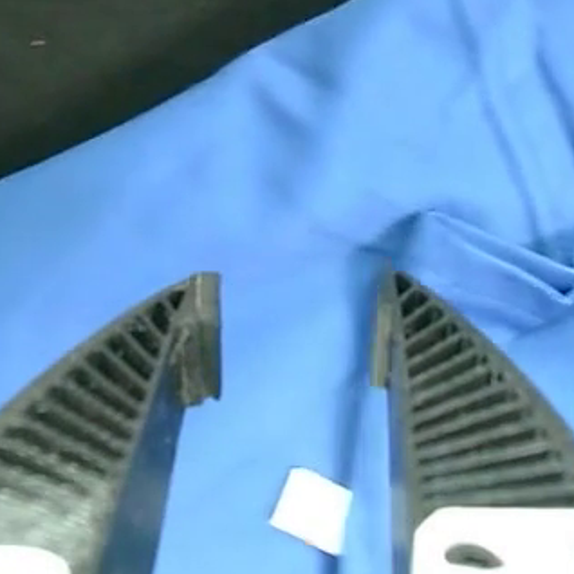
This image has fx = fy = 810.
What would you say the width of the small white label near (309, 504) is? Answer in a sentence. The width of the small white label near (309, 504) is 2.0 cm.
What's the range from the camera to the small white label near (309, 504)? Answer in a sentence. From the lens, the small white label near (309, 504) is about 23.0 cm away.
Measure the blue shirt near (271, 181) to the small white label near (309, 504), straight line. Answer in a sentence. The blue shirt near (271, 181) and the small white label near (309, 504) are 9.3 cm apart.
